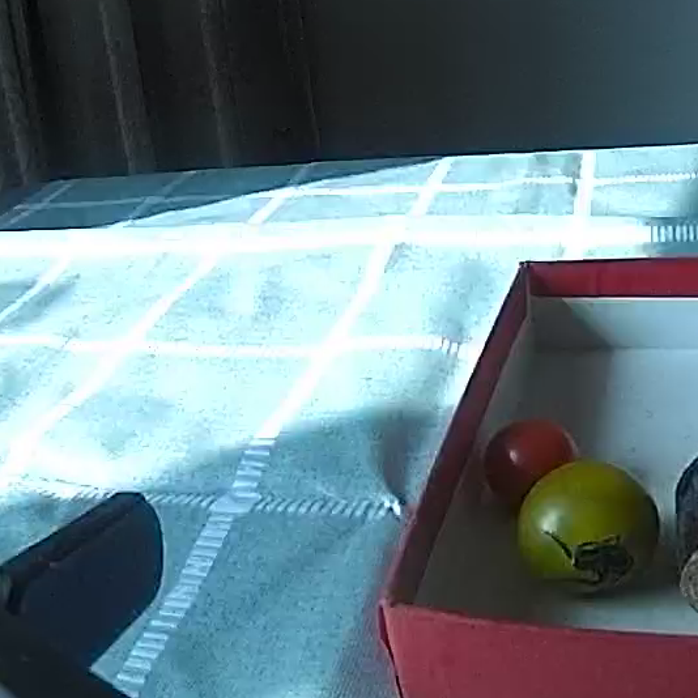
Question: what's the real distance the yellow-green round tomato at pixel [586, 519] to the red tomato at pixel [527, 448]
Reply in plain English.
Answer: Around 4.2 cm.

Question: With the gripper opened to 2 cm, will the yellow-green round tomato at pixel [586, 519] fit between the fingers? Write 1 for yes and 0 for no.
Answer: 0

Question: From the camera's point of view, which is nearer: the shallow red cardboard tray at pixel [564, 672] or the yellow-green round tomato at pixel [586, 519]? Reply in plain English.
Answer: The shallow red cardboard tray.

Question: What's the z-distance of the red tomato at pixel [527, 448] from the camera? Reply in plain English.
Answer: Roughly 26.0 cm from the viewpoint.

